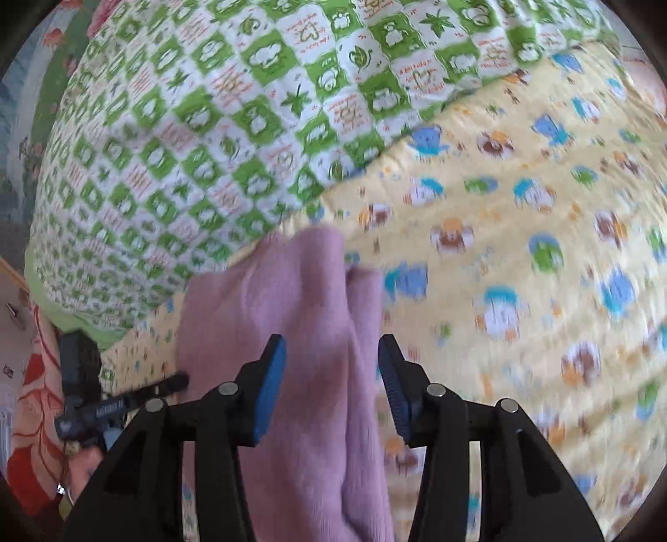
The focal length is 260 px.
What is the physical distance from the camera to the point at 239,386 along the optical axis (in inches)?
3.07

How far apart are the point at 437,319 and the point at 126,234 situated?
37.6 centimetres

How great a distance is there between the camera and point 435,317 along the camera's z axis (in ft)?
0.499

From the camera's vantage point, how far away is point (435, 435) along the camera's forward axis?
57mm

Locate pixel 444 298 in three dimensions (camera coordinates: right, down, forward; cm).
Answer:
(7.3, 1.5, 15.3)

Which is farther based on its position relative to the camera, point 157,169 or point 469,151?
point 157,169

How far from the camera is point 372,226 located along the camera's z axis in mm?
219

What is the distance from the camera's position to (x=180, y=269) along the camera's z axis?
0.337 m

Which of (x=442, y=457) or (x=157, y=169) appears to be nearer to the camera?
(x=442, y=457)

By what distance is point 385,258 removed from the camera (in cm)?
19.4

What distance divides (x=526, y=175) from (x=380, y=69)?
150 mm

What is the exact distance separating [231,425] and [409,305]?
5.25 inches

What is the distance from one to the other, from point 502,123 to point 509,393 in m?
0.210

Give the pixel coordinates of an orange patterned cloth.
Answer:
(33, 396)

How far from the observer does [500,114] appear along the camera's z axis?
0.153 metres

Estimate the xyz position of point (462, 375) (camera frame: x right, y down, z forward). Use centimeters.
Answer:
(8.0, 6.0, 13.2)

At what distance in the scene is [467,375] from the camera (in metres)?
0.130
